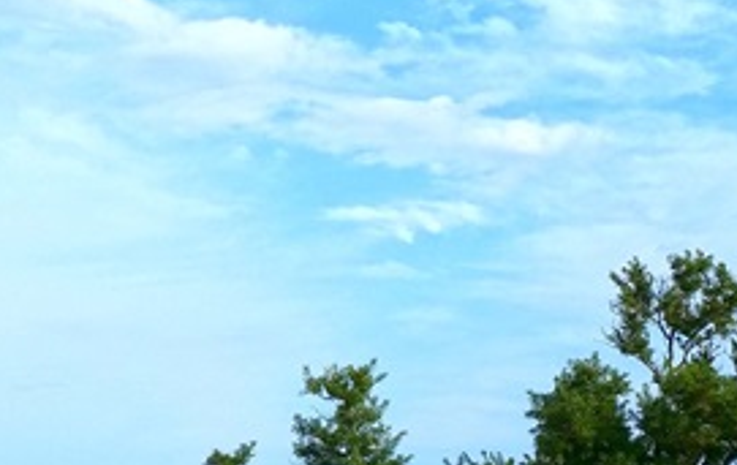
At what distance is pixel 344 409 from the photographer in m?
36.5

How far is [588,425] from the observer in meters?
35.4

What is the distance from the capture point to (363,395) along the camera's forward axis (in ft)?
120

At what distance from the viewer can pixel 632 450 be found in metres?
35.9

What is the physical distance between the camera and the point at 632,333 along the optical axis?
3889 centimetres

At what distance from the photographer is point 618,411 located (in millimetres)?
36728

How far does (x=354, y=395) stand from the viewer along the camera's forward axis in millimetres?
36446

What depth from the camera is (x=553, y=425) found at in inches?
1422

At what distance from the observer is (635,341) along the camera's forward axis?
3868cm
